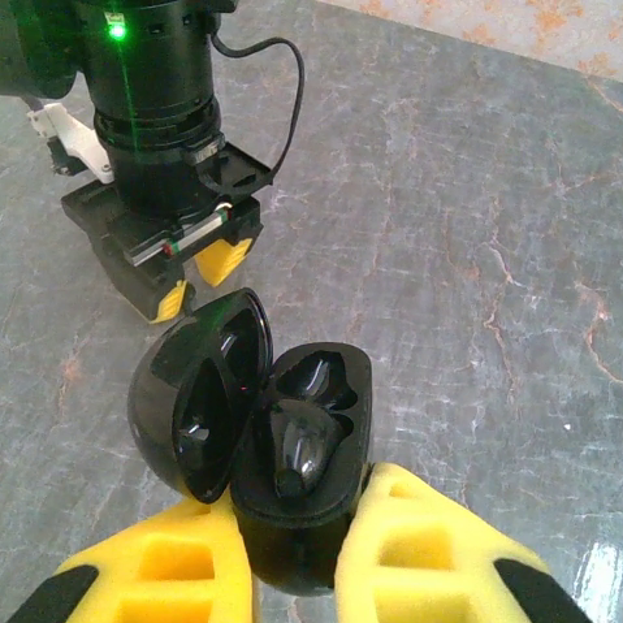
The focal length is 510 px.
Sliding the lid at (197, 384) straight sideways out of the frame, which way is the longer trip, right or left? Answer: right
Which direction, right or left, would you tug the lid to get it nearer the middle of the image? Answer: right
